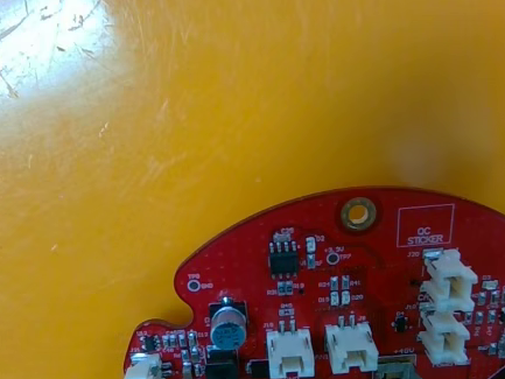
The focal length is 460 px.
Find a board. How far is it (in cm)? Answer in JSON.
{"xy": [378, 258], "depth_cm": 8.4}
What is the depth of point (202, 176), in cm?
8.8
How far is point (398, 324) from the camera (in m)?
0.09
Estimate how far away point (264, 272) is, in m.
0.08
